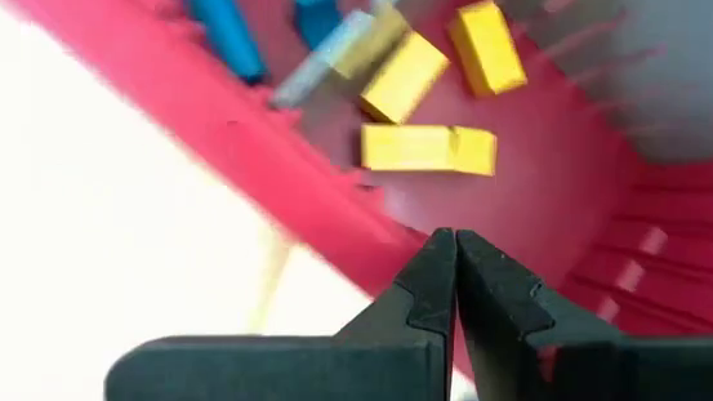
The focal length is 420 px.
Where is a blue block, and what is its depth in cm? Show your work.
Location: (213, 4)
Edges: (210, 43), (245, 23)
Size in the image = sqrt((245 - 210)^2 + (43 - 23)^2) = 40 px
True size ≈ 2.2 cm
Distance from the camera = focal length * true size / size in the image = 420 * 2.2 / 40 = 23.1 cm
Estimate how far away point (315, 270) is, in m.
0.30
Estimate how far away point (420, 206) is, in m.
0.29
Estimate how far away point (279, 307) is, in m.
0.29
